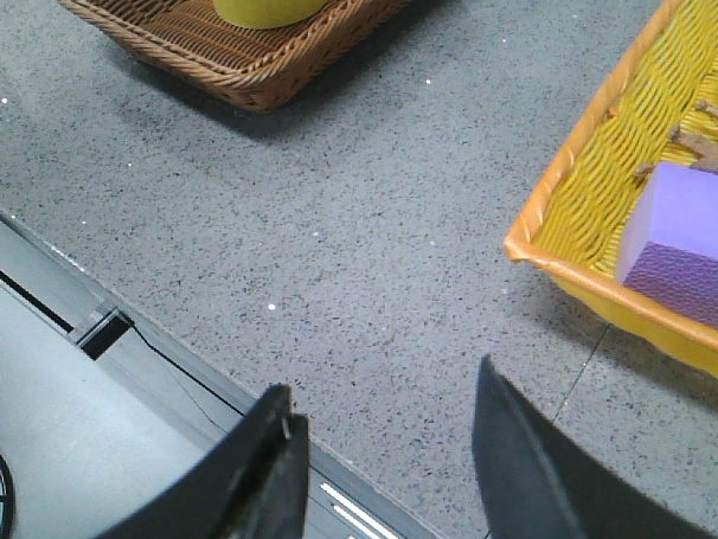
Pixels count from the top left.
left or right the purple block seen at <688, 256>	right
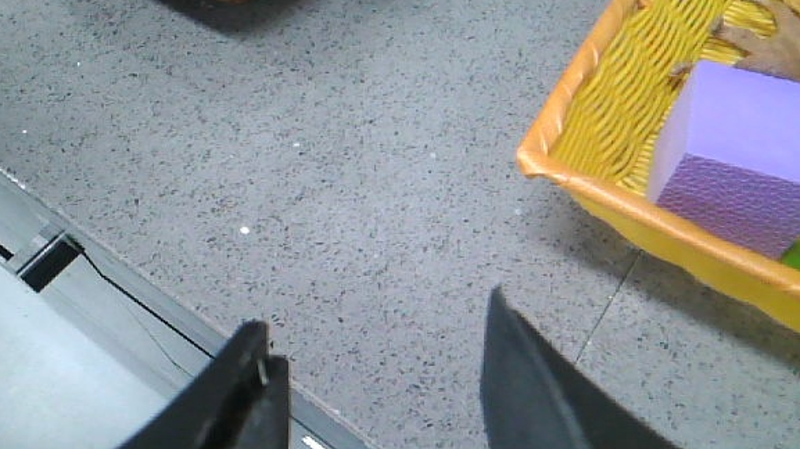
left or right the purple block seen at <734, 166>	right
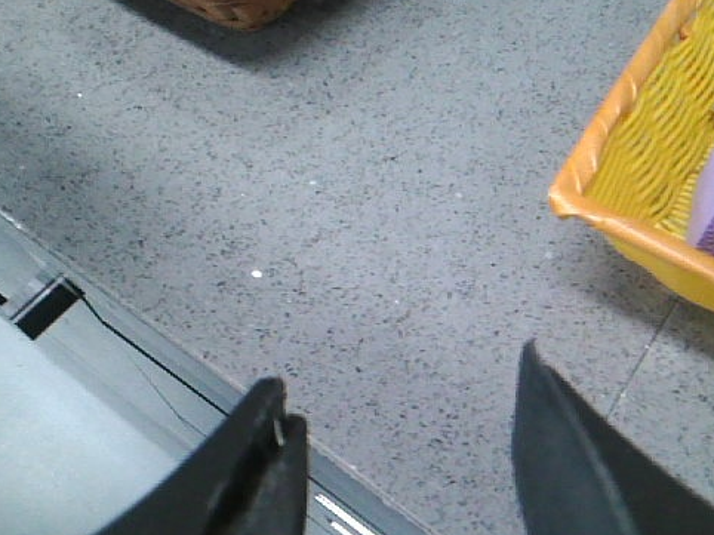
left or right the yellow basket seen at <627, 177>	right
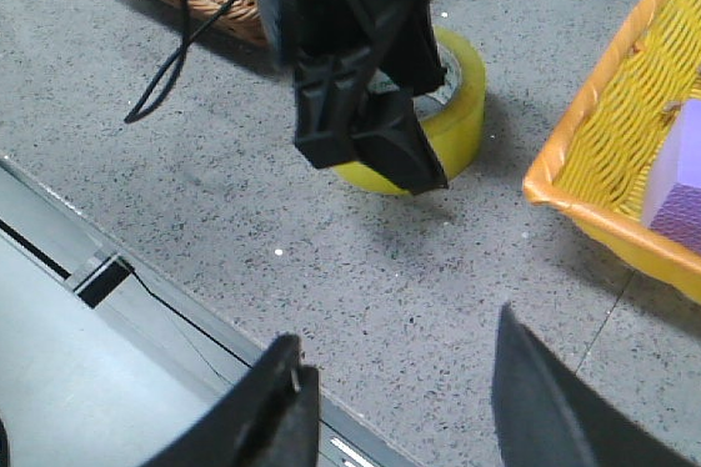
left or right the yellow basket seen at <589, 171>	right
